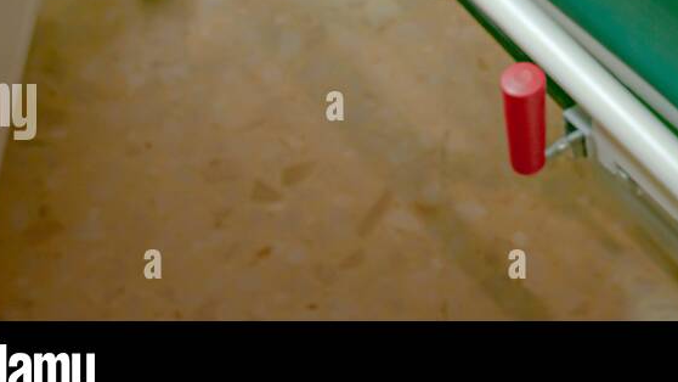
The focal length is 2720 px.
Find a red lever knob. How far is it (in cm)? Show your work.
Position in the image: (526, 117)
Opposite edges: (523, 62), (527, 173)
Apparent size = sqrt((527 - 523)**2 + (173 - 62)**2) = 111 px
Physical size ~ 6.0 cm
Distance = focal length * physical size / apparent size = 2720 * 6.0 / 111 = 147.0 cm
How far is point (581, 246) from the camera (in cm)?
180.7
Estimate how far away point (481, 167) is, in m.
1.85
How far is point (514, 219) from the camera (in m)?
1.82
